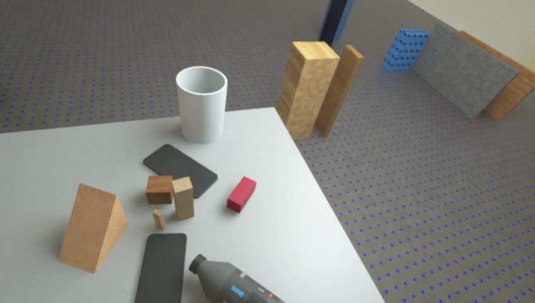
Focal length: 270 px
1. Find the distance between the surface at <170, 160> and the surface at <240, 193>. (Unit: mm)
189
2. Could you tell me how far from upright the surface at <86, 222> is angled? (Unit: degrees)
43
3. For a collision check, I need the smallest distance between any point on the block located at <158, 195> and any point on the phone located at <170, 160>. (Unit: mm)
5
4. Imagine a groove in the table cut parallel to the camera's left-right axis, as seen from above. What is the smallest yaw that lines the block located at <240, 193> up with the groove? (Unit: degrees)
64
